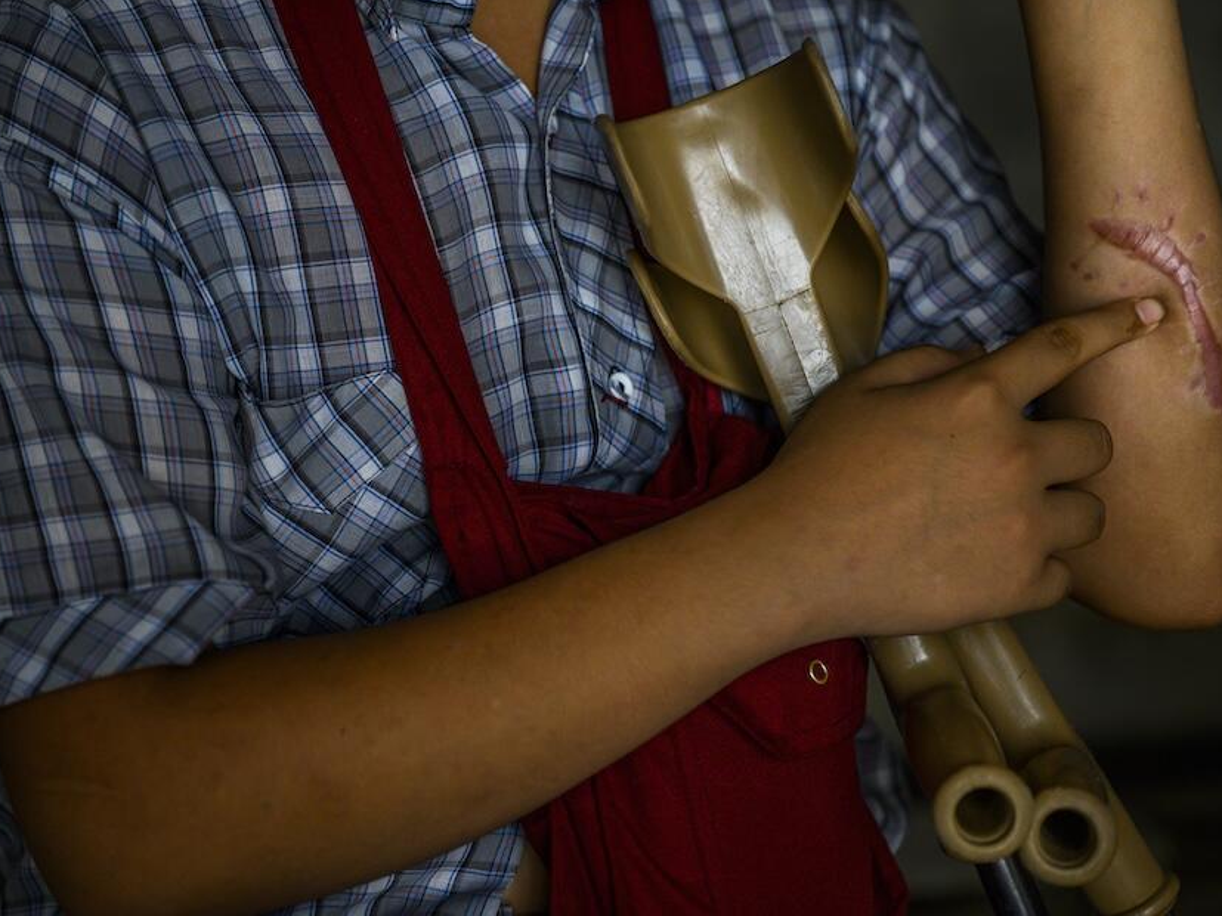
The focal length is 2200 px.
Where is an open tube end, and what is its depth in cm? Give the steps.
Pixel: (1069, 836)
Edge pixels: (1060, 885), (1077, 788)
Span in pixels = √((1077 − 1060)² + (885 − 788)²) = 98 px
Physical span ≈ 3.8 cm
Distance = focal length × physical span ÷ span in pixels = 2200 × 3.8 ÷ 98 = 85.3 cm
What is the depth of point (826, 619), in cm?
85.6
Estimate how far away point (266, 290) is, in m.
0.879
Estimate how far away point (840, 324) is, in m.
0.968
